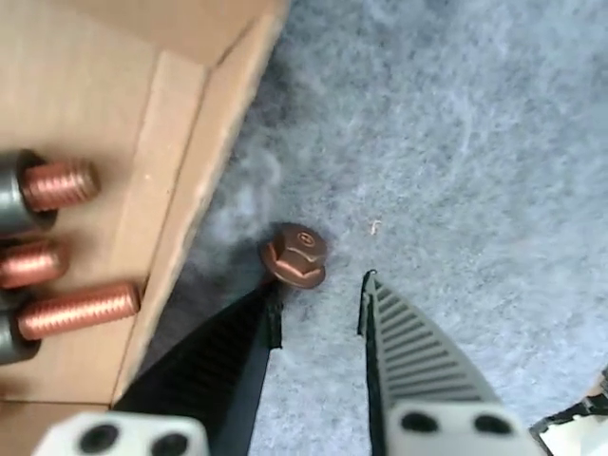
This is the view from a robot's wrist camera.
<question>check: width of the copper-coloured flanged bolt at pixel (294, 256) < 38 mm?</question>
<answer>Yes</answer>
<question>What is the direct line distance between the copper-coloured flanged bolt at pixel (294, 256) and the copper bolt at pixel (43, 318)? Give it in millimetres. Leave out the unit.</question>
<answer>64</answer>
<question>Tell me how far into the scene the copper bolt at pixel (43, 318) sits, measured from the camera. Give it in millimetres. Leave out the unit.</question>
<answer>106</answer>
